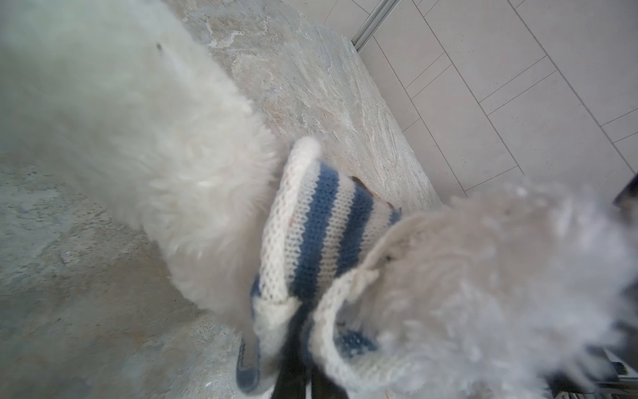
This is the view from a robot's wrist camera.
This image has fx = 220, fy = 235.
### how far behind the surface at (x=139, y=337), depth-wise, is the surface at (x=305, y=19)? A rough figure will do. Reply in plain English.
About 40 cm further away.

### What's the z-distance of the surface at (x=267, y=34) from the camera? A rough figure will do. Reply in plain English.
The camera is 41 cm from the surface at (x=267, y=34).

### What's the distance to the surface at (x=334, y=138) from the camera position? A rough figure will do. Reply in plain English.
40 cm from the camera.

